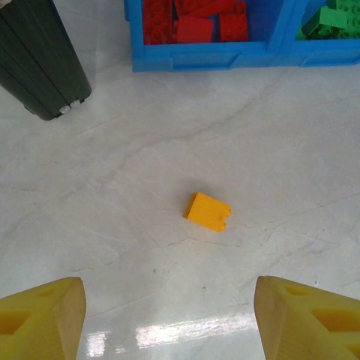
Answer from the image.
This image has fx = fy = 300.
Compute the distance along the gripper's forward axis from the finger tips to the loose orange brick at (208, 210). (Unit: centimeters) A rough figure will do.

20

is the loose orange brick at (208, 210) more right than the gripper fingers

Yes

